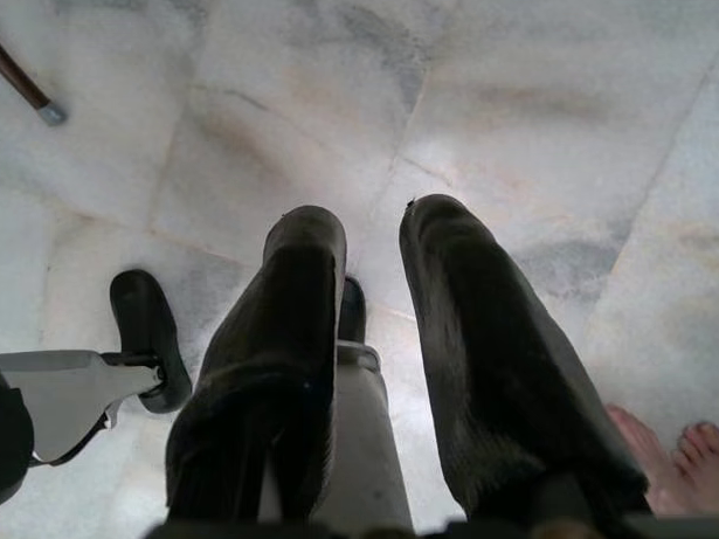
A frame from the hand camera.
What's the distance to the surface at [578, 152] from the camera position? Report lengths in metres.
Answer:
0.617 m
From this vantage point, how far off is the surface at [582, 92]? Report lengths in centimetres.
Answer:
61.0 cm
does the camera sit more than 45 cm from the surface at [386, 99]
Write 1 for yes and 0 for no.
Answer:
1
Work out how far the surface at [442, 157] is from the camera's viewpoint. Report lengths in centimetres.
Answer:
61.7 cm
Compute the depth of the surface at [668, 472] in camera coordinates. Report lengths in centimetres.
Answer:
63.2 cm
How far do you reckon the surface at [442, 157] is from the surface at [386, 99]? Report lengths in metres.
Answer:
0.102 m
